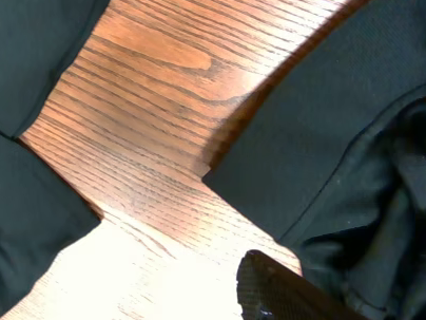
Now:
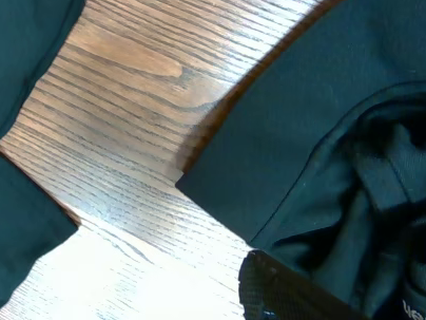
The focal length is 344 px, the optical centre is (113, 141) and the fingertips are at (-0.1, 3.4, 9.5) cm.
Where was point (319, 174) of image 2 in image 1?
[355, 171]
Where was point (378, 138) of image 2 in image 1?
[421, 134]
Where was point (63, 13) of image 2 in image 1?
[91, 4]
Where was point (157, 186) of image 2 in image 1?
[183, 180]
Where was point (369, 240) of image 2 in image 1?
[409, 241]
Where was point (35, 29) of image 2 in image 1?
[62, 20]
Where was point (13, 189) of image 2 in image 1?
[36, 181]
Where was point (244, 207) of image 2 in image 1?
[273, 204]
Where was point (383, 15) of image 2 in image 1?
out of view
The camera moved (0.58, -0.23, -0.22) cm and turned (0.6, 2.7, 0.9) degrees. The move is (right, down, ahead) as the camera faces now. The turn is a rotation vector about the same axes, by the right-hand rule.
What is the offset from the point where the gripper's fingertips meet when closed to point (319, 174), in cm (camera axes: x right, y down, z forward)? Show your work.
In image 1: (355, 171)
Lens distortion: small, but there's too little parallax to triangulate reliably
Depth by eye: about 19.2 cm
Right of the camera = (x - centre x) * depth / focal length = (319 - 113) * 19.2 / 344 = 11.5 cm
Down from the camera = (y - centre y) * depth / focal length = (174 - 141) * 19.2 / 344 = 1.8 cm
Offset = (right, down, depth) - fingertips = (11.5, 1.8, 19.2) - (-0.1, 3.4, 9.5) = (11.6, -1.6, 9.7) cm
If I closed now, would that point be between the fingertips? no
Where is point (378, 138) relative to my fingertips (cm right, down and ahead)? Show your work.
In image 1: (421, 134)
Lens distortion: small
With the camera's turn undone = (421, 134) rotated by (-0.6, -2.7, -0.9) degrees = (393, 133)
Shift in x = 393 - 378 = 15 px
Pixels from centre = 393 - 113 = 280 px
Depth = (focal length * move right - pixels from centre * move ahead) / shift = (344 * 0.58 - 280 * (-0.22)) / 15 = (199.52 - (-61.6)) / 15 = 261.12 / 15 = 17.4 cm
Right of the camera: about 13.6 cm
Down from the camera: about -0.1 cm
Offset = (right, down, depth) - fingertips = (13.6, -0.1, 17.4) - (-0.1, 3.4, 9.5) = (13.7, -3.5, 7.9) cm
If I closed now, would that point be between the fingertips? no
